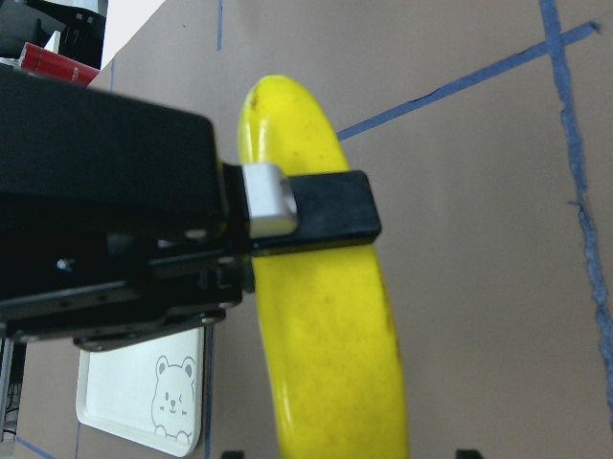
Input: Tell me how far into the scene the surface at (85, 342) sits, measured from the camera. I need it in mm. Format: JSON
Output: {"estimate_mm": 152}
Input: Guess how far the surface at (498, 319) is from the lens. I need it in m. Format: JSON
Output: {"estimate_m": 0.290}
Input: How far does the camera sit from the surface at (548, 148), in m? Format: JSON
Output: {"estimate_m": 0.284}
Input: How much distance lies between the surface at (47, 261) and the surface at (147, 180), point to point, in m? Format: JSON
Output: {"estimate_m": 0.042}
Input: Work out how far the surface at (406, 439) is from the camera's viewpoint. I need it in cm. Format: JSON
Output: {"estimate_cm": 12.6}
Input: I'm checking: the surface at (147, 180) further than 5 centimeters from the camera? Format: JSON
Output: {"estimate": true}
